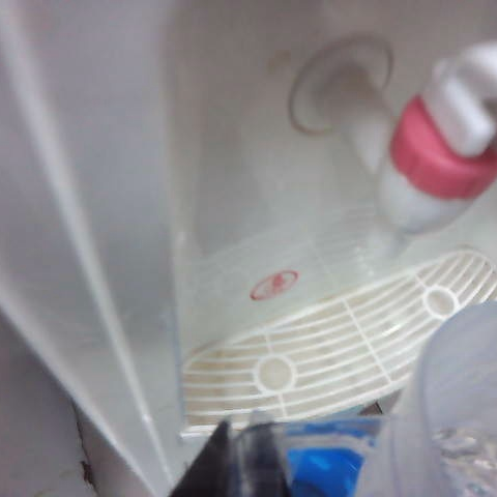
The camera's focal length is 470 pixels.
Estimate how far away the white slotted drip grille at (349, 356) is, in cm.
26.9
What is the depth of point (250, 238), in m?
0.190
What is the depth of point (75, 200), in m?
0.074
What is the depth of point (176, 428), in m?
0.215
